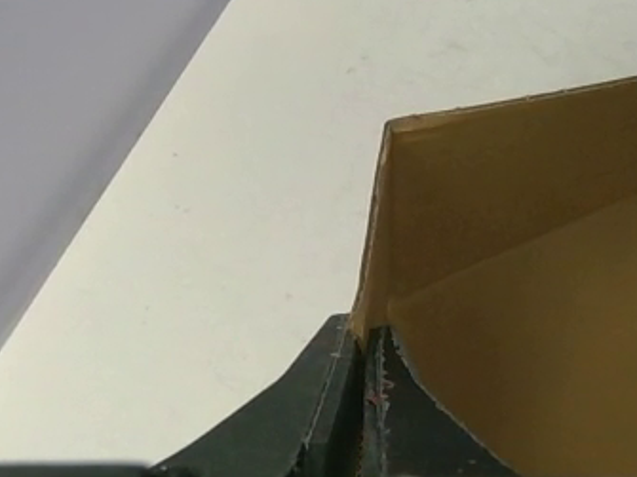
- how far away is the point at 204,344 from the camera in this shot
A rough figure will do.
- About 55 cm
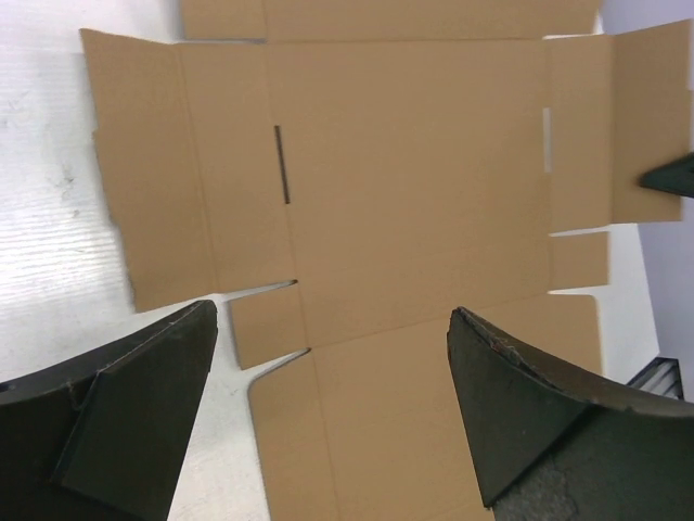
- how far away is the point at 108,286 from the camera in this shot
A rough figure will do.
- About 28 cm
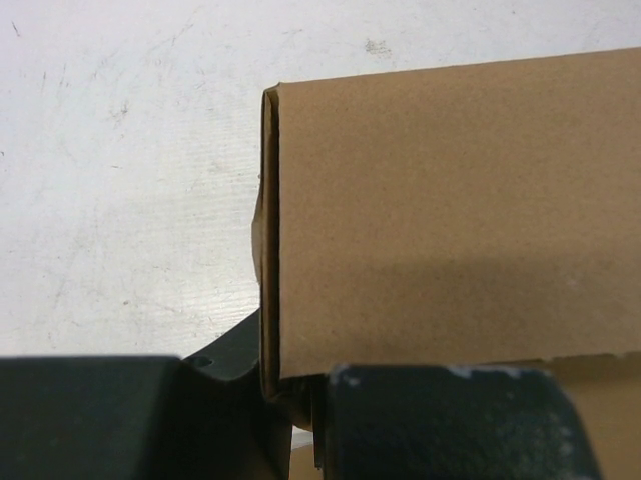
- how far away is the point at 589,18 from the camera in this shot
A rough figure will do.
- About 29 cm
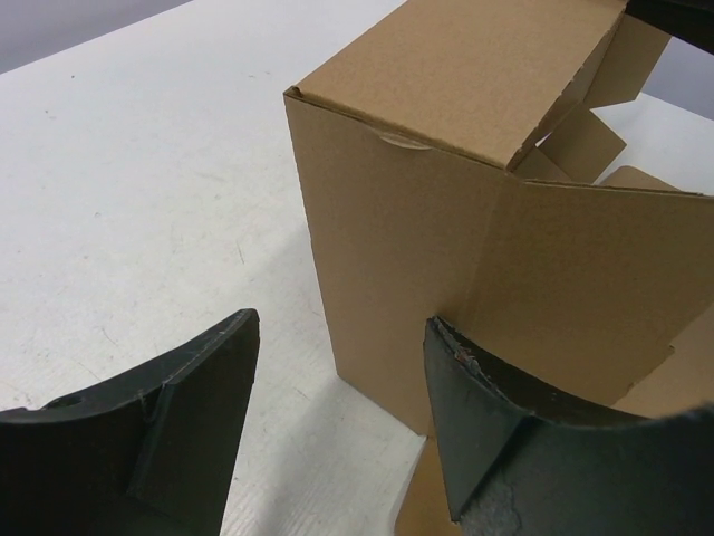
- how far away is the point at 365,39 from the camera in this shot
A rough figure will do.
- About 14 cm
